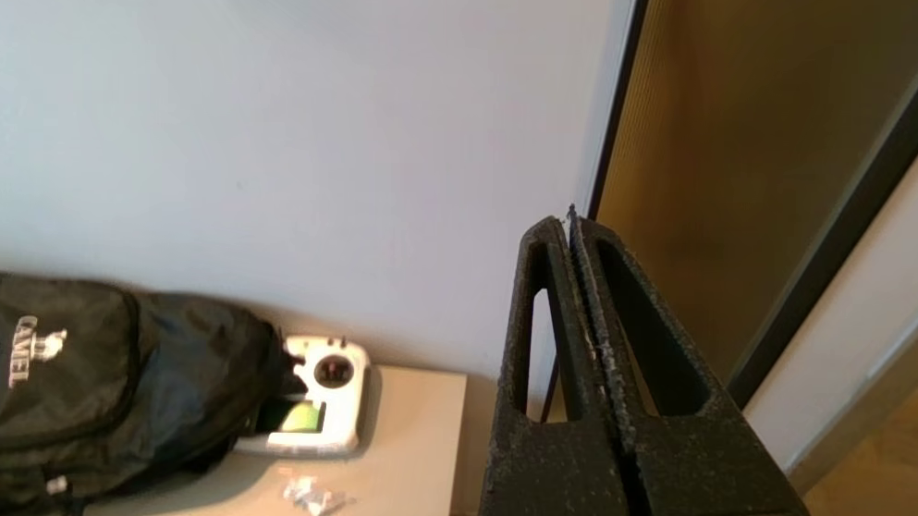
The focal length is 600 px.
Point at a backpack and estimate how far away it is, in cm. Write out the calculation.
Pixel: (119, 380)
Edges: (92, 500), (121, 289)
Apparent size = √((121 - 92)² + (500 - 289)²) = 213 px
True size ≈ 26.8 cm
Depth = focal length × true size / apparent size = 600 × 26.8 / 213 = 75.5 cm
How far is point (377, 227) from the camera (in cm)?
70.2
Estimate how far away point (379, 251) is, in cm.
73.1
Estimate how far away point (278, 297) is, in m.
0.81
